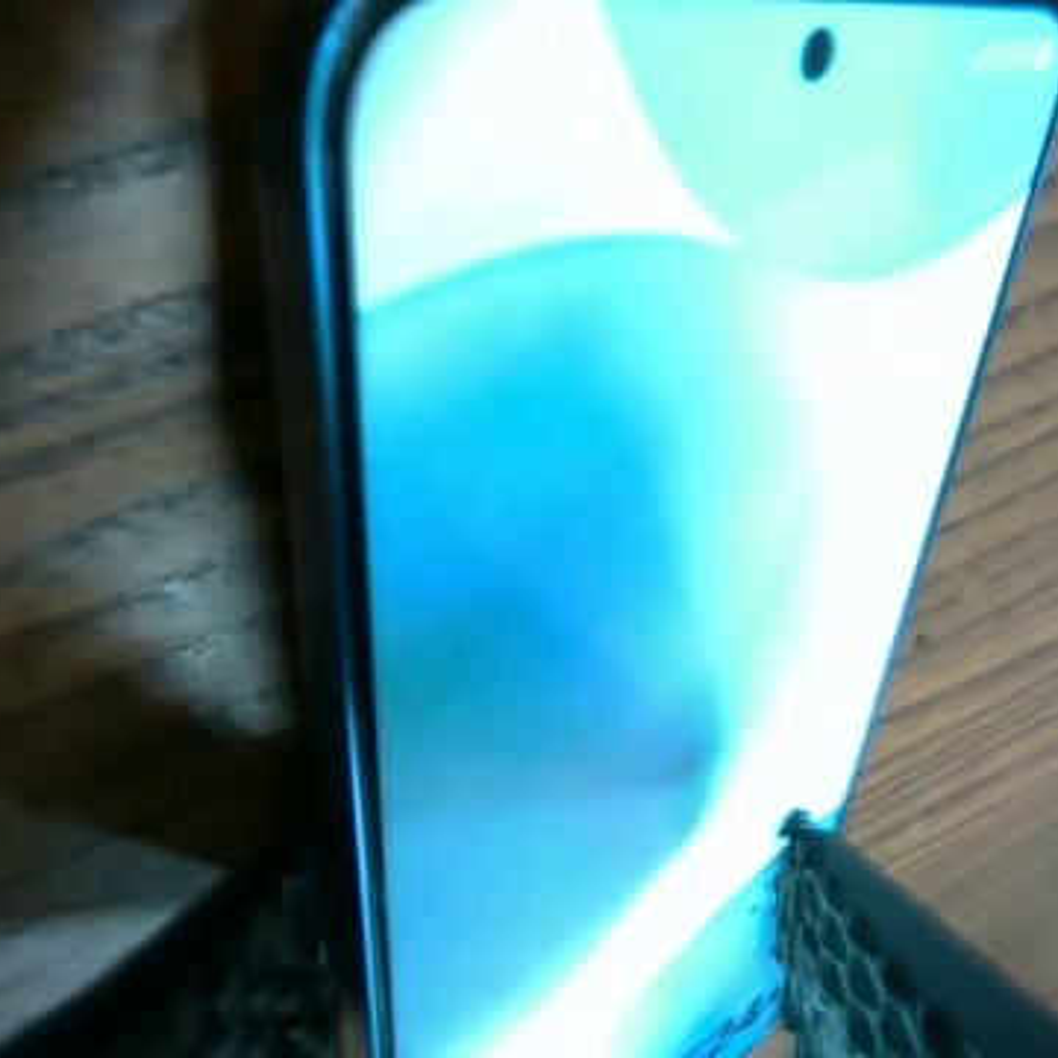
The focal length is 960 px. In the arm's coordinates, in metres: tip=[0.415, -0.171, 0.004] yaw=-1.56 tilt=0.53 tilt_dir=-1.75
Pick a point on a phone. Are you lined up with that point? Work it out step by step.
Phone: pixel (645, 216)
Where the gripper would land: (557, 869)
Offset right in the image ≈ 0.005 m
Offset up in the image ≈ 0.064 m
Image right, in the arm's axes = (cos(yaw), sin(yaw)) = (cos(-1.56), sin(-1.56)) = (0.011, -1.000)
Image up, in the arm's axes = (-sin(yaw), cos(yaw)) = (1.000, 0.011)
Move = offset right * image right + offset up * image up = 0.005 * (0.011, -1.000) + 0.064 * (1.000, 0.011) = (0.064, -0.004) m
New position = tip + move = (0.415, -0.171) + (0.064, -0.004) = (0.479, -0.175) m
Distance to move = sqrt(0.064^2 + (-0.004)^2) = 0.064 m
Lined up (within 0.02 m)? 0.064 >= 0.02, so no
